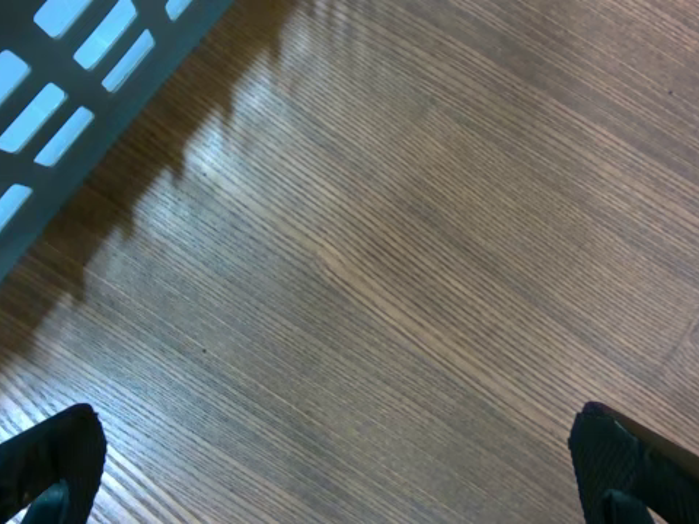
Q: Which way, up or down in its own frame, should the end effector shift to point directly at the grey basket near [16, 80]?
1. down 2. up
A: 2
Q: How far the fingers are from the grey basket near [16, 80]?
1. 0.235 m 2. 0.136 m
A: 2
